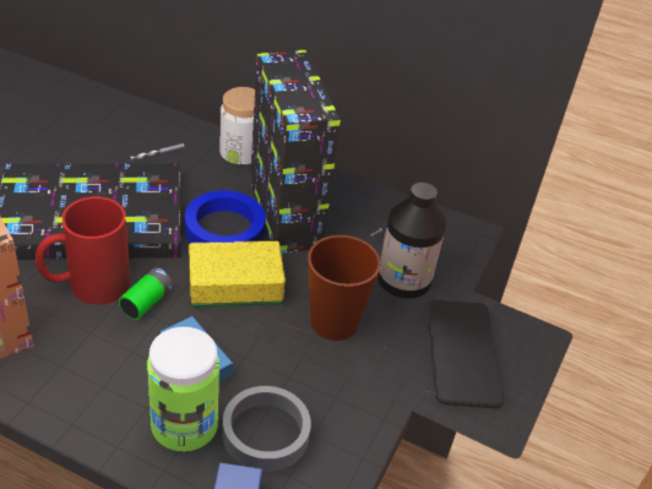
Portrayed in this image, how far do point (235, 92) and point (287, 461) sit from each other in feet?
1.805

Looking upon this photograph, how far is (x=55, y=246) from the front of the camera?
1108 mm

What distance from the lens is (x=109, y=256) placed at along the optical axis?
1.028 m

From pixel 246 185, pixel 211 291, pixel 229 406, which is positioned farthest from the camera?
pixel 246 185

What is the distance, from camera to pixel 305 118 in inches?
40.91

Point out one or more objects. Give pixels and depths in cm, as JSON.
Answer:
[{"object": "bottle", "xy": [412, 244], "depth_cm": 107.2}, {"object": "jar", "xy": [237, 125], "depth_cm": 124.3}, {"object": "mug", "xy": [92, 256], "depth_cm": 101.9}, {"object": "battery", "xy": [145, 293], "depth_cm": 105.4}]

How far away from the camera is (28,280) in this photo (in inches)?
42.98

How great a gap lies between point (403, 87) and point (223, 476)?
2.484 feet

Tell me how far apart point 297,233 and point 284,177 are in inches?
3.85

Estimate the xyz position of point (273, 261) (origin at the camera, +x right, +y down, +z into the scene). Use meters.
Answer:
(-0.063, 0.021, 1.099)

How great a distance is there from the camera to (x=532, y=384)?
1.054m

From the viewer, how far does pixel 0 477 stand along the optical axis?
5.904 ft

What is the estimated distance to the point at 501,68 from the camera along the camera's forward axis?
52.93 inches

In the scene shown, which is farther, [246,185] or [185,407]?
[246,185]

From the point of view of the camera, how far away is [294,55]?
3.724 feet

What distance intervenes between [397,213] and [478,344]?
181 millimetres

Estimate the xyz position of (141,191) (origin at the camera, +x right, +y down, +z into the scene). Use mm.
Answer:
(-245, -70, 1194)
